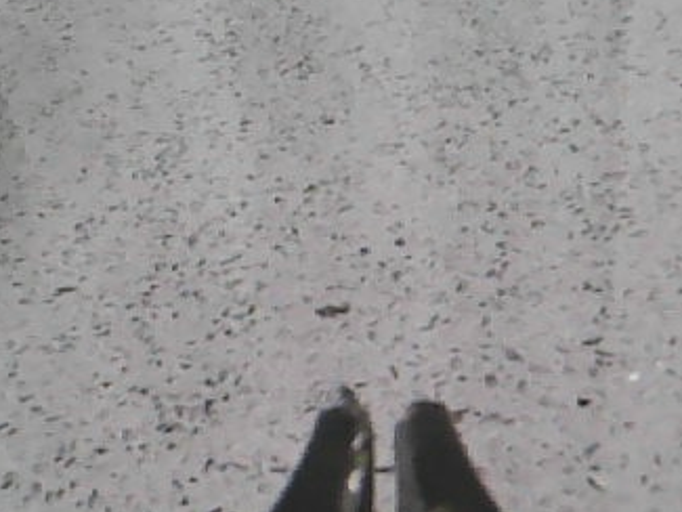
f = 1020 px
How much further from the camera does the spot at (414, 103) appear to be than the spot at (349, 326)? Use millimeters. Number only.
56
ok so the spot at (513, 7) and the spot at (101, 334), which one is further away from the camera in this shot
spot at (513, 7)
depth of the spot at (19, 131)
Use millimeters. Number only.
255
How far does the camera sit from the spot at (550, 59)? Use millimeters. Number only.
255
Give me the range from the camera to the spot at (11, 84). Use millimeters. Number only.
275
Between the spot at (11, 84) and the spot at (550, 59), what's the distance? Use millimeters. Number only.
142
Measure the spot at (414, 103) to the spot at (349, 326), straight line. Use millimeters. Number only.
77
